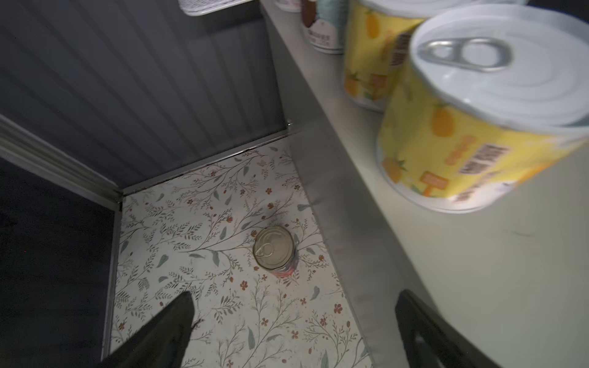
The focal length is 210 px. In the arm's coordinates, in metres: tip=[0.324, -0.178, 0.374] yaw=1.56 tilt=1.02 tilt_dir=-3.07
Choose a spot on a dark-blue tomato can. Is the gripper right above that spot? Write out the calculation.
Dark-blue tomato can: at (274, 251)
Spot straight below the gripper: (315, 315)
Offset right in the image: about -0.064 m
Offset up in the image: about 0.089 m
Image right, in the arm's axes = (cos(yaw), sin(yaw)) = (cos(1.56), sin(1.56)) = (0.011, 1.000)
Image up, in the arm's axes = (-sin(yaw), cos(yaw)) = (-1.000, 0.011)
Move = offset right * image right + offset up * image up = -0.064 * (0.011, 1.000) + 0.089 * (-1.000, 0.011) = (-0.090, -0.063) m
New position = tip + move = (0.324, -0.178) + (-0.090, -0.063) = (0.234, -0.241) m
Distance to move = sqrt((-0.090)^2 + (-0.063)^2) = 0.110 m
Lined up (within 0.02 m)? 0.110 >= 0.02, so no
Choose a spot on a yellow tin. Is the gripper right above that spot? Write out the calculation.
Yellow tin: at (471, 127)
Spot straight below the gripper: (315, 315)
Offset right in the image: about 0.071 m
Offset up in the image: about 0.050 m
Image right, in the arm's axes = (cos(yaw), sin(yaw)) = (cos(1.56), sin(1.56)) = (0.011, 1.000)
Image up, in the arm's axes = (-sin(yaw), cos(yaw)) = (-1.000, 0.011)
Move = offset right * image right + offset up * image up = 0.071 * (0.011, 1.000) + 0.050 * (-1.000, 0.011) = (-0.049, 0.072) m
New position = tip + move = (0.324, -0.178) + (-0.049, 0.072) = (0.275, -0.106) m
Distance to move = sqrt((-0.049)^2 + 0.072^2) = 0.087 m
Lined up (within 0.02 m)? 0.087 >= 0.02, so no
